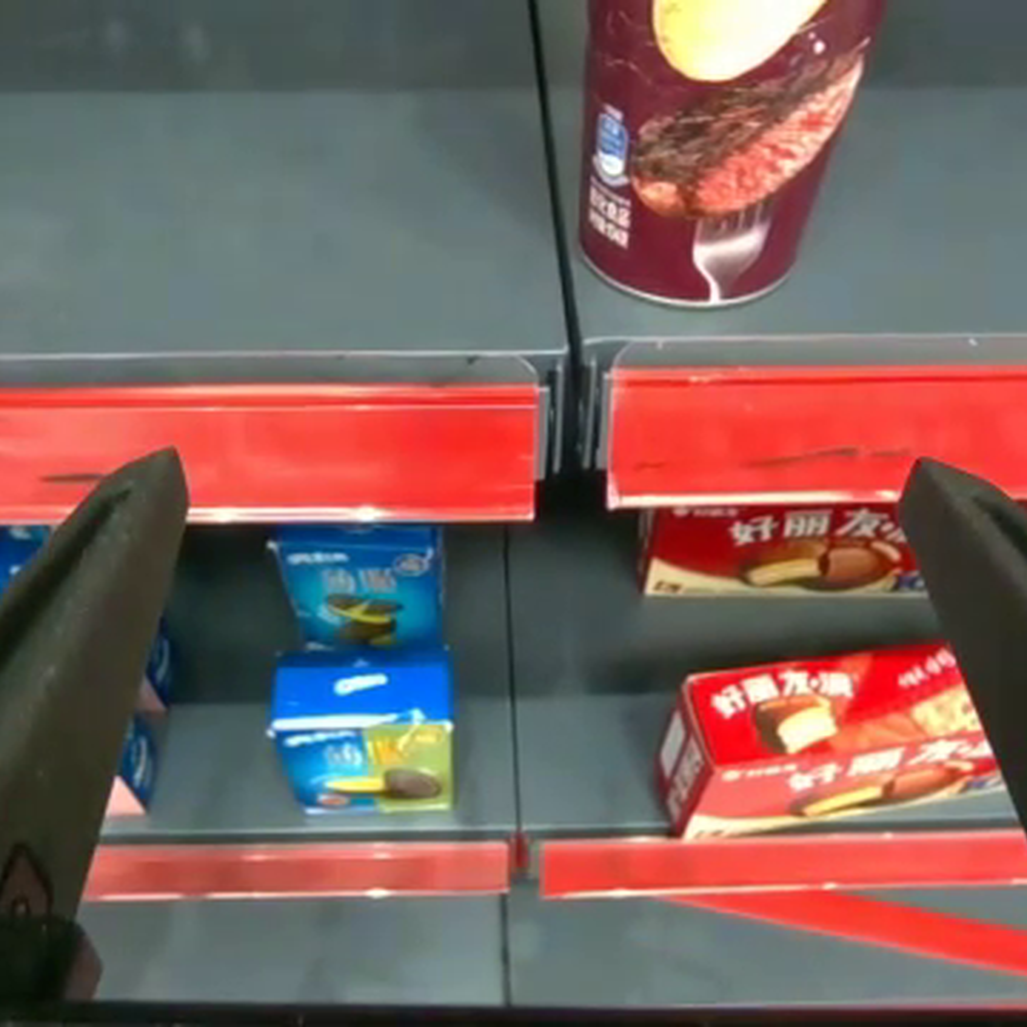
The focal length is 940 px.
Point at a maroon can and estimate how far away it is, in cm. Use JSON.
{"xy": [726, 75], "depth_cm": 21.6}
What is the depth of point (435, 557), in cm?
54.7
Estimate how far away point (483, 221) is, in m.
0.290
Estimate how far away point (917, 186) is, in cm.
29.8
